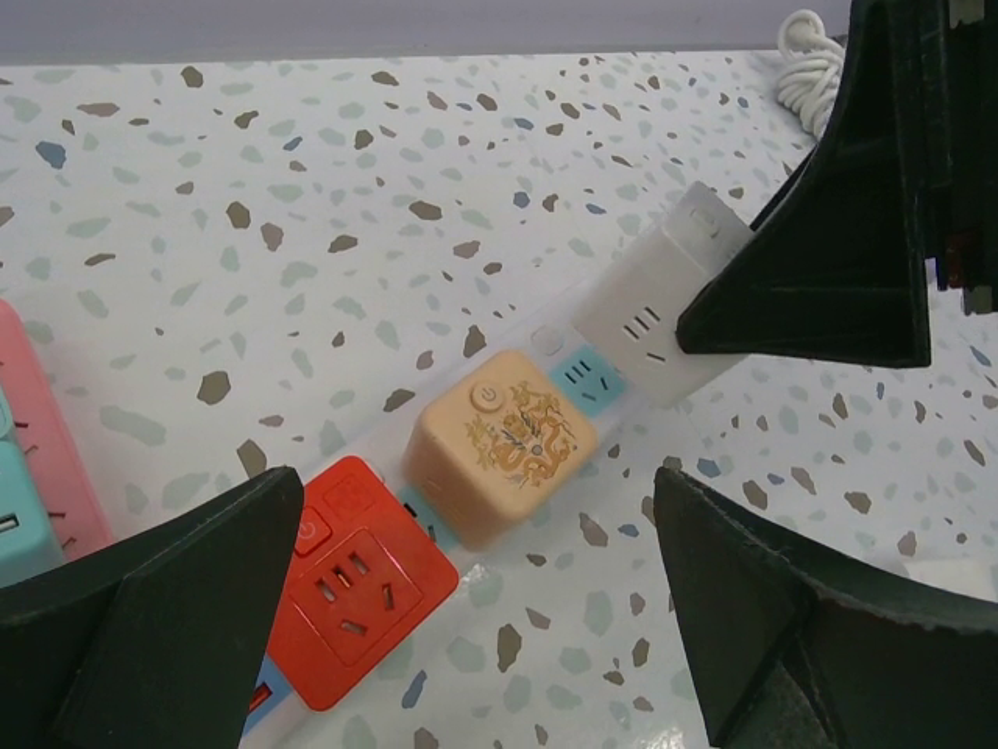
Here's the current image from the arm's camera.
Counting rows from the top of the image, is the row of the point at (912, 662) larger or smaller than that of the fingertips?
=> Larger
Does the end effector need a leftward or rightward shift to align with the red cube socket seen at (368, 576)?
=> Left
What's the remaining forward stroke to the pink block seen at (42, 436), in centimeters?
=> 6.3 cm
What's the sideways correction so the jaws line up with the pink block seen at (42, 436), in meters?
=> Left by 0.177 m
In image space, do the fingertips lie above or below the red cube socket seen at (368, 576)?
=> Above
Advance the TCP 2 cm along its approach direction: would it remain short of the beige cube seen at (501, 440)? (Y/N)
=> Y
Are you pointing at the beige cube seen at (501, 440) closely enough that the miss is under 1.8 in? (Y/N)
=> N
